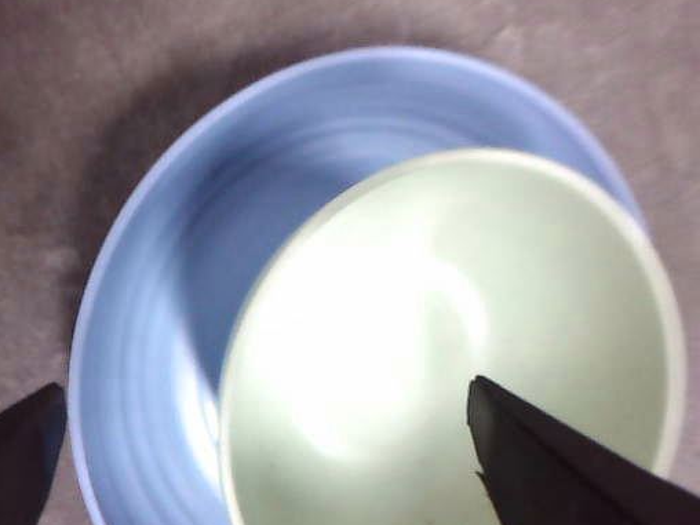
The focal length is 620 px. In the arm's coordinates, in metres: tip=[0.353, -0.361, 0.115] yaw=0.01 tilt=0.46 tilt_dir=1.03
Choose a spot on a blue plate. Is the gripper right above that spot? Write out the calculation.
Blue plate: pixel (334, 119)
Spot straight below the gripper: (242, 373)
Gap right in the image ≈ 0.038 m
Gap up in the image ≈ 0.073 m
Image right, in the arm's axes = (cos(yaw), sin(yaw)) = (cos(0.01), sin(0.01)) = (1.000, 0.010)
Image up, in the arm's axes = (-sin(yaw), cos(yaw)) = (-0.010, 1.000)
Move = gap right × image right + gap up × image up = 0.038 × (1.000, 0.010) + 0.073 × (-0.010, 1.000) = (0.037, 0.073) m
Goal = tip + move = (0.353, -0.361) + (0.037, 0.073) = (0.390, -0.288) m
Length of the move = √(0.037² + 0.073²) = 0.082 m
Lined up (within 0.02 m)? 0.082 ≥ 0.02, so no
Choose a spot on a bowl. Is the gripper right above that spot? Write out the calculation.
Bowl: pixel (459, 266)
Spot straight below the gripper: (242, 373)
Gap right in the image ≈ 0.084 m
Gap up in the image ≈ 0.025 m
Image right, in the arm's axes = (cos(yaw), sin(yaw)) = (cos(0.01), sin(0.01)) = (1.000, 0.010)
Image up, in the arm's axes = (-sin(yaw), cos(yaw)) = (-0.010, 1.000)
Move = gap right × image right + gap up × image up = 0.084 × (1.000, 0.010) + 0.025 × (-0.010, 1.000) = (0.084, 0.026) m
Goal = tip + move = (0.353, -0.361) + (0.084, 0.026) = (0.437, -0.335) m
Length of the move = √(0.084² + 0.026²) = 0.088 m
Lined up (within 0.02 m)? 0.088 ≥ 0.02, so no
